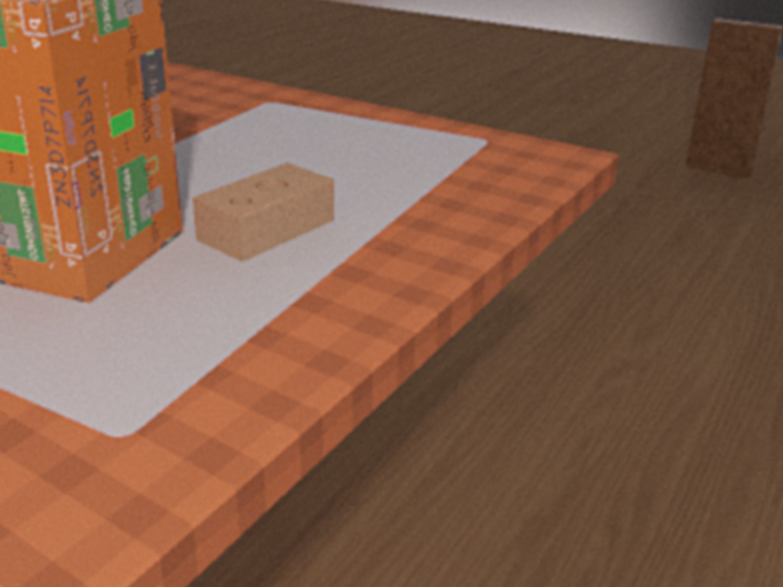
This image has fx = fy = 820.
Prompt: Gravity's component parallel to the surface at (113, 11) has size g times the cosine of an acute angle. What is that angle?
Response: 0 deg

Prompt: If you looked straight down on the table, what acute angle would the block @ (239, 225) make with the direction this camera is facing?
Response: 39 deg

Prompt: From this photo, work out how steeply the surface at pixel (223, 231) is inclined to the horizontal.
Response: 90 deg

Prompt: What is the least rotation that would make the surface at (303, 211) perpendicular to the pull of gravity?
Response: 90 deg

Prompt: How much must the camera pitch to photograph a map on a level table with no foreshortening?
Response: 60 deg

